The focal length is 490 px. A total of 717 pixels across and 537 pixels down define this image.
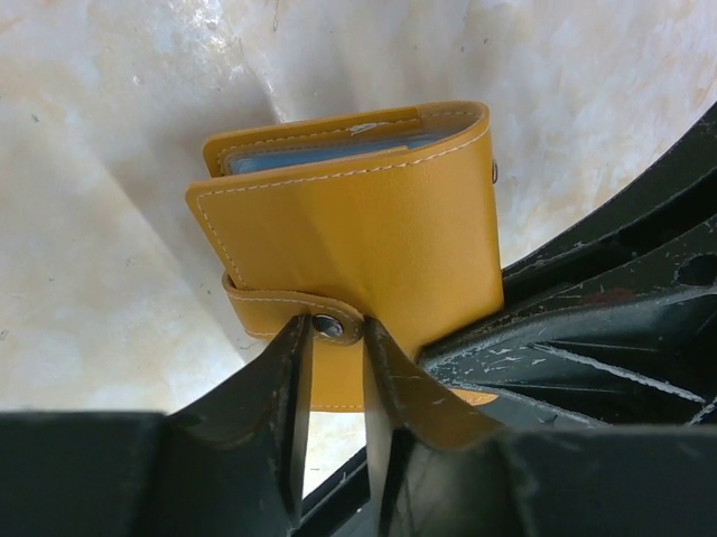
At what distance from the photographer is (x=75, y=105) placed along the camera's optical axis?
0.424ft

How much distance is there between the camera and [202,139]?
0.15 meters

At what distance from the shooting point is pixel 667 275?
121mm

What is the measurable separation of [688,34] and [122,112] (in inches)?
11.56

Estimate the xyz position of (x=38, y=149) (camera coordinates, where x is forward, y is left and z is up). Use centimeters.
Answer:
(12.8, 8.8, 3.3)

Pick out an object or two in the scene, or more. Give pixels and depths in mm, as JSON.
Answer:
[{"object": "metal snap", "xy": [331, 326], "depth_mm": 140}]

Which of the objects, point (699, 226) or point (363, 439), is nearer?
point (699, 226)

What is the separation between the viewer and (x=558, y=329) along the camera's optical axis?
0.454 ft

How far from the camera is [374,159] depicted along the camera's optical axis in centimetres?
11.0

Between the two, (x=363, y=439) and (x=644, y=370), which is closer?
(x=644, y=370)

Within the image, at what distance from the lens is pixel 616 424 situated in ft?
0.50

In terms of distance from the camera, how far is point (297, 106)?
0.16 metres

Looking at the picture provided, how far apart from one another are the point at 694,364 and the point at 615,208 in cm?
4.9

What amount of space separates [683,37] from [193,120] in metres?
0.27

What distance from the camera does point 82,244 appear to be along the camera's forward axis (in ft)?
0.47

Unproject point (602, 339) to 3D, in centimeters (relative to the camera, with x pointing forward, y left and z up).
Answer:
(14.3, -7.0, -2.1)

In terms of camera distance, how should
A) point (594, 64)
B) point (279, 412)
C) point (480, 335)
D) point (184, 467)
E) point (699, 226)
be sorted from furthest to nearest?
point (594, 64) > point (480, 335) > point (699, 226) > point (279, 412) > point (184, 467)

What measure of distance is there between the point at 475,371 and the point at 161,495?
122 mm
